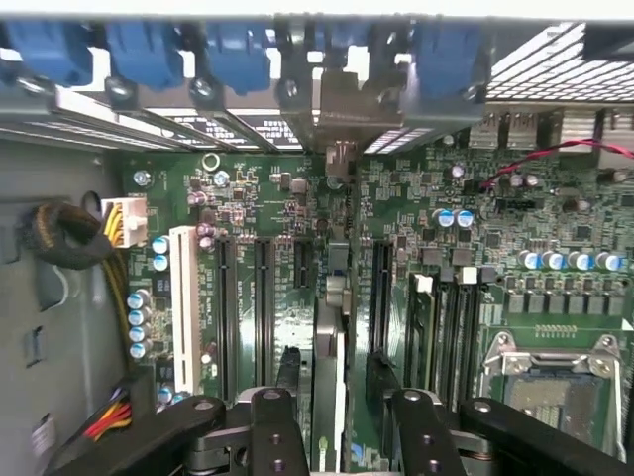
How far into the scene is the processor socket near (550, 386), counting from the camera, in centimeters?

The processor socket near (550, 386) lies at roughly 21.0 cm from the camera.

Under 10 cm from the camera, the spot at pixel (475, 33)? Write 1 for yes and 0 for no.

1

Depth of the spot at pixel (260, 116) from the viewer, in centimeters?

The spot at pixel (260, 116) appears at a camera distance of 10.5 cm.

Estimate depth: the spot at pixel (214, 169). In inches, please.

Along the camera's viewing axis, the spot at pixel (214, 169) is 7.8 in out.

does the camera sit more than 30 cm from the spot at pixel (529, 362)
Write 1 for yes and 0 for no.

0

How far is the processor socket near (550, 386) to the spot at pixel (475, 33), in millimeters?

From the processor socket near (550, 386) to the spot at pixel (475, 33) it is 206 mm.

